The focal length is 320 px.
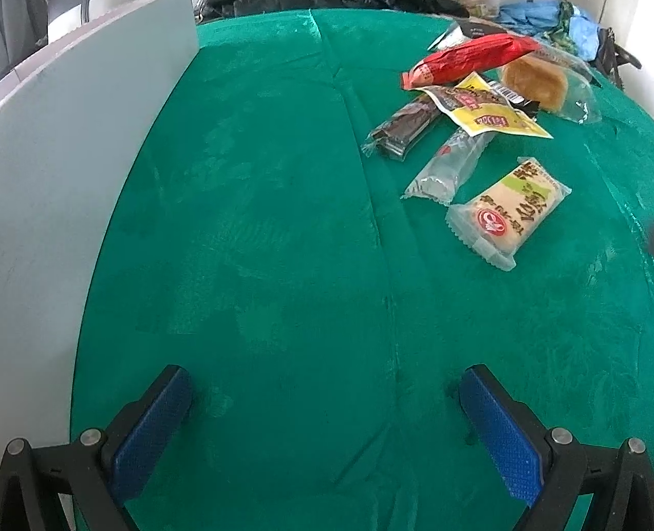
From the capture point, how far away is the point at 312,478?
8.9cm

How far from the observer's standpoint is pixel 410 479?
88 mm

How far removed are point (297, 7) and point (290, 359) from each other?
95.6 centimetres

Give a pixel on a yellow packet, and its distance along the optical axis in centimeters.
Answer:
(500,117), 16.7 centimeters

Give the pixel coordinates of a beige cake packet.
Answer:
[510,212]

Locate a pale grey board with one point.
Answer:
(37,191)

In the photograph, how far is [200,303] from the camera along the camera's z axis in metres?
0.13

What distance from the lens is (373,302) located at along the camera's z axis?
0.415 feet

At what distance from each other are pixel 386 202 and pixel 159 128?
0.611 ft

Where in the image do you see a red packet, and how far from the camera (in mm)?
(469, 59), 206 mm

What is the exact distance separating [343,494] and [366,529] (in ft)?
0.05

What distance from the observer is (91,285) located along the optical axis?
131mm

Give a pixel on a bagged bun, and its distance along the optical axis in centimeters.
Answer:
(538, 83), 22.1 centimeters

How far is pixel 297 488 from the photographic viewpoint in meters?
0.09

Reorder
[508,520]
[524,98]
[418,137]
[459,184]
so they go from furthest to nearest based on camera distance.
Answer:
[524,98]
[418,137]
[459,184]
[508,520]

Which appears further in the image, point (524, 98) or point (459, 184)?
point (524, 98)

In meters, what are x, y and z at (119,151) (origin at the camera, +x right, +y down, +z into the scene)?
(-0.132, -0.075, 0.162)

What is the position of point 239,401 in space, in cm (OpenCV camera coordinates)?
(-3.2, 4.9, 10.5)

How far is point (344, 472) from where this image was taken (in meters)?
0.09

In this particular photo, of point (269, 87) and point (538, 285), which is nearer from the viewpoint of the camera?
point (538, 285)

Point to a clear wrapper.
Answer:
(448, 166)

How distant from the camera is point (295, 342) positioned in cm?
11.8

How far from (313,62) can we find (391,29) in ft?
0.66
